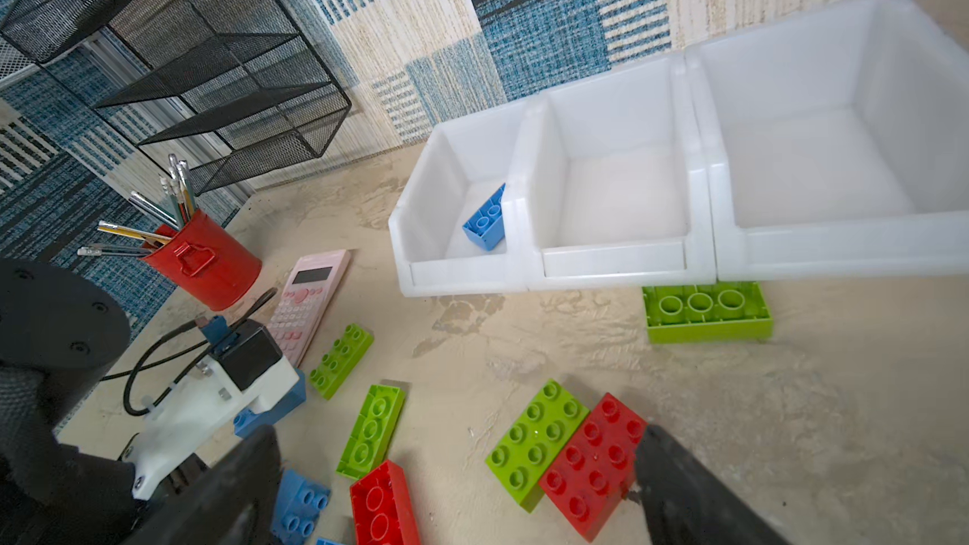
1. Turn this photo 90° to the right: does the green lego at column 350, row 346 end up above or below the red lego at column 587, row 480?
above
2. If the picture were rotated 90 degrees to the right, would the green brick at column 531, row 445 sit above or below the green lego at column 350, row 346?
below
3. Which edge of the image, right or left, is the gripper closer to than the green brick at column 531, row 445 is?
left
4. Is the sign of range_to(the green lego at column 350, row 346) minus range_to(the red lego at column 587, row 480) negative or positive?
positive
